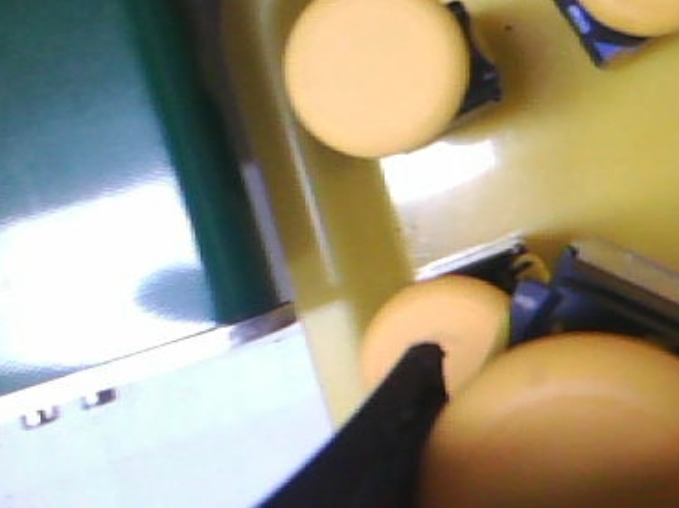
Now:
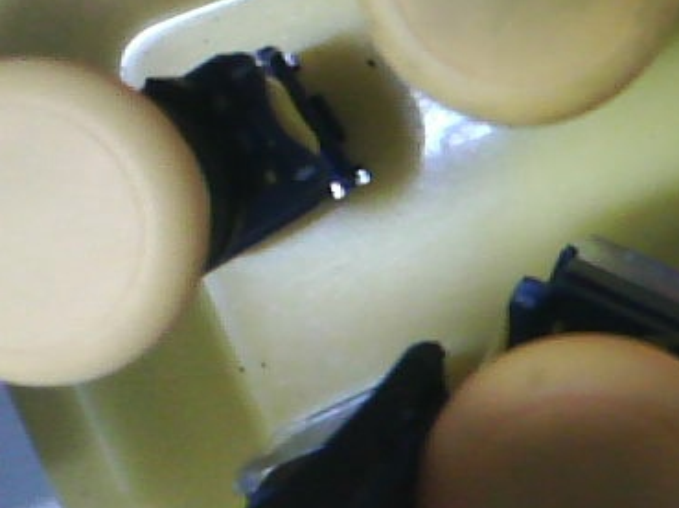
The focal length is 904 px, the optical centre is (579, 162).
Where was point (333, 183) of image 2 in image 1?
[496, 90]
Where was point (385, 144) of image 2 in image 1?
[514, 78]
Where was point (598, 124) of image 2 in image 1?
[654, 83]
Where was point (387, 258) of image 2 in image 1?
[504, 161]
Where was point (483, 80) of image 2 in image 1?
[628, 5]
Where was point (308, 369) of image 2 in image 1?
[443, 233]
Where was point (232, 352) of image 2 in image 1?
[393, 216]
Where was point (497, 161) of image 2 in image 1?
[585, 102]
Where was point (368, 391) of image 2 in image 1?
[483, 251]
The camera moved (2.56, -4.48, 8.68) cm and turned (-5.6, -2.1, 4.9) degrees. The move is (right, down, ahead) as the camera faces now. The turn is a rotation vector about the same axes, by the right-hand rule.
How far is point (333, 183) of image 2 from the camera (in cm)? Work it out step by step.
Same point in image 1: (496, 90)
Lens distortion: small
Corrected for the turn = (496, 90) rotated by (5.6, 2.1, -4.9) degrees = (519, 7)
Disparity in x = 519 − 333 = 186 px
Pixels from centre = 519 − 579 = -60 px
Depth = (focal length × move right − pixels from centre × move ahead) / disparity = (904 × 2.56 − (-60) × 8.68) / 186 = (2314.24 − (-520.8)) / 186 = 2835.04 / 186 = 15.2 cm
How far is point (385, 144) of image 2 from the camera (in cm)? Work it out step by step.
Same point in image 1: (514, 78)
Lens distortion: small
Corrected for the turn = (514, 78) rotated by (5.6, 2.1, -4.9) degrees = (536, -7)
Disparity in x = 536 − 385 = 151 px
Pixels from centre = 536 − 579 = -43 px
Depth = (focal length × move right − pixels from centre × move ahead) / disparity = (904 × 2.56 − (-43) × 8.68) / 151 = (2314.24 − (-373.24)) / 151 = 2687.48 / 151 = 17.8 cm
